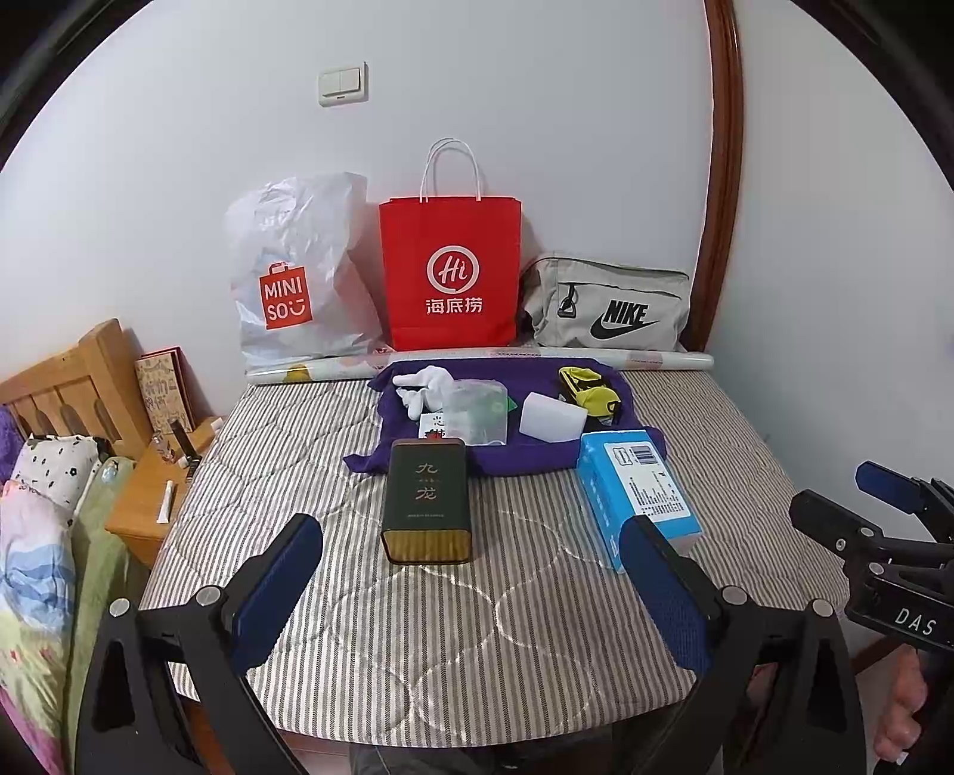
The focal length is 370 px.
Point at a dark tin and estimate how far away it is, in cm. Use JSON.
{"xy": [427, 497], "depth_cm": 32.6}
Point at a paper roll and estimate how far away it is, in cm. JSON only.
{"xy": [656, 359], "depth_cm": 61.9}
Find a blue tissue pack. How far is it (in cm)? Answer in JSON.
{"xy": [639, 495], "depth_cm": 33.0}
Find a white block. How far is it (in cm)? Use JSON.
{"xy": [552, 421], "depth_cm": 45.0}
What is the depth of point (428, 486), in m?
0.338
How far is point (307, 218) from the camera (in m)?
0.463
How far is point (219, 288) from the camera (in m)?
0.612
